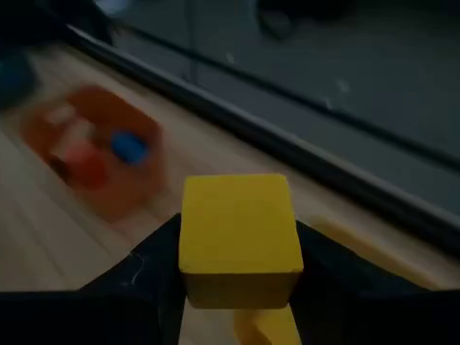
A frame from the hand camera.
Test item: indicate whether the orange bin near (133, 181) is located left or right of the gripper.
=> Left
How big is the gap between the gripper tips and the block near (240, 248)?
=> About 2.9 cm
How far in the gripper's pointing direction does the orange bin near (133, 181) lie beyond the fingertips?
=> About 16.8 cm
